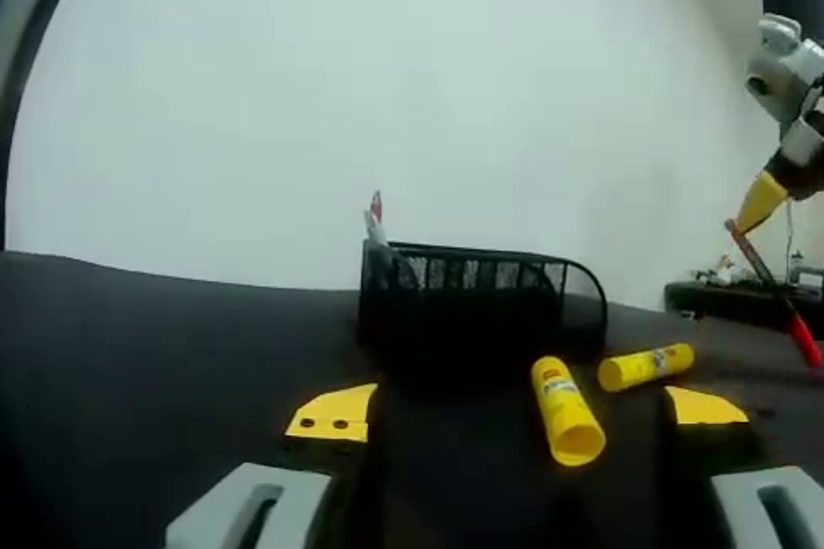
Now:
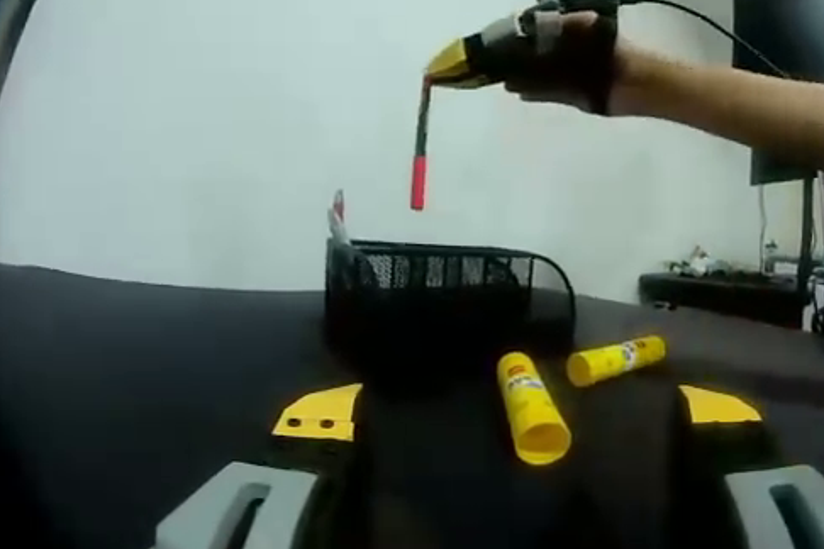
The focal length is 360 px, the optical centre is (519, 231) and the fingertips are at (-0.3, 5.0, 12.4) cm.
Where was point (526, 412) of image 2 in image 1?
[562, 415]
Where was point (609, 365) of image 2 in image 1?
[640, 371]
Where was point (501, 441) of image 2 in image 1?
[535, 443]
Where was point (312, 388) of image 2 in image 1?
[330, 388]
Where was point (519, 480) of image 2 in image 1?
[547, 481]
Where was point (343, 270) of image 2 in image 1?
[379, 271]
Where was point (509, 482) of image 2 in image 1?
[537, 483]
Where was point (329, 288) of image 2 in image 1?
[364, 288]
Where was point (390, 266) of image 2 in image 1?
[426, 268]
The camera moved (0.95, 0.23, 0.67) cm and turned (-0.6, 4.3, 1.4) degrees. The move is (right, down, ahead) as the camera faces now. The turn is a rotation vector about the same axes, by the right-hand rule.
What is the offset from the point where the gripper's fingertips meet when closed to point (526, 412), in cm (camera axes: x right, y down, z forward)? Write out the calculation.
Match in image 1: (562, 415)
Lens distortion: too large to triangulate
Depth by eye ≈ 18.0 cm
Right of the camera ≈ 0.4 cm
Down from the camera ≈ 10.0 cm
From the fingertips = (right, down, depth) − fingertips = (0.4, 10.0, 18.0) − (-0.3, 5.0, 12.4) = (0.7, 5.0, 5.6) cm
Would closing now pinch that exact spot? no
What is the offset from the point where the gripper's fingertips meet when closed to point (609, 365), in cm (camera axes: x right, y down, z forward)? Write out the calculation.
Match in image 1: (640, 371)
Lens distortion: too large to triangulate
Depth by eye ≈ 28.4 cm
Right of the camera ≈ 7.6 cm
Down from the camera ≈ 11.4 cm
From the fingertips = (right, down, depth) − fingertips = (7.6, 11.4, 28.4) − (-0.3, 5.0, 12.4) = (7.9, 6.4, 16.0) cm
Would closing now pinch that exact spot? no
